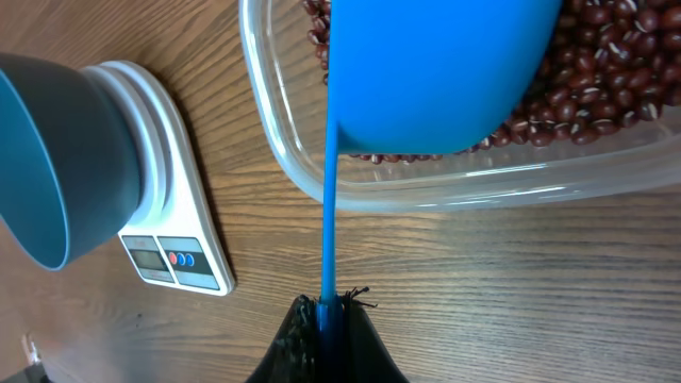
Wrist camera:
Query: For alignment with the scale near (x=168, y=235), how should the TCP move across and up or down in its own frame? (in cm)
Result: left by 15.8, down by 10.0
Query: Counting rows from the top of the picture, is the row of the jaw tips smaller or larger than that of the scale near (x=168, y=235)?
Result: larger
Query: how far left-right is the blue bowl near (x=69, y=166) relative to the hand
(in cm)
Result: left by 17.0
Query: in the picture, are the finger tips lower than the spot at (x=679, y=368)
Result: no
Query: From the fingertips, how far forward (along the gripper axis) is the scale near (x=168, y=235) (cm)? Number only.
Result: 19.9
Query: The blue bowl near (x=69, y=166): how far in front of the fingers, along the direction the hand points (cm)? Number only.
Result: 12.9
